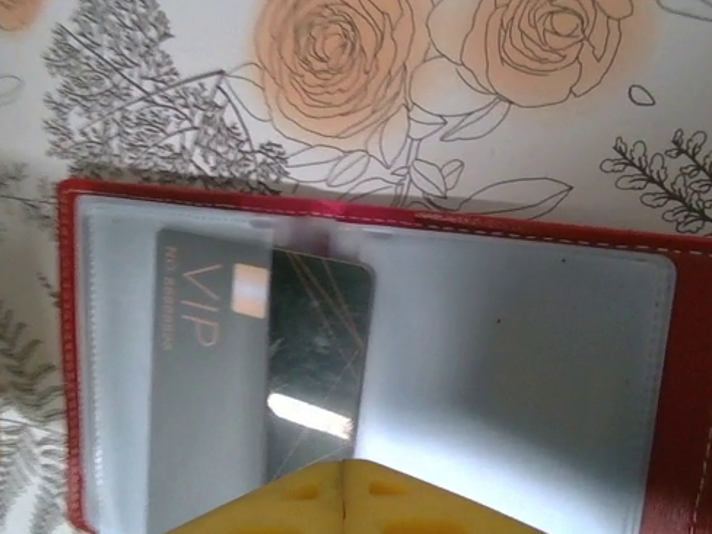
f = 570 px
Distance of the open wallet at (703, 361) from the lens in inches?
Approximately 3.8 inches.
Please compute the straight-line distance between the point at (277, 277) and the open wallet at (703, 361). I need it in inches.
About 3.3 inches.
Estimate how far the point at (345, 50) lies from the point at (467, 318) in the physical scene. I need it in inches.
roughly 2.4 inches
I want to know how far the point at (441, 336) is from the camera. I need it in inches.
Maybe 4.5 inches.
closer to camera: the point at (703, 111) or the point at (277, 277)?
The nearer one is the point at (703, 111).
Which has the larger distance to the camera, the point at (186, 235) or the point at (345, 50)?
The point at (186, 235) lies farther out.
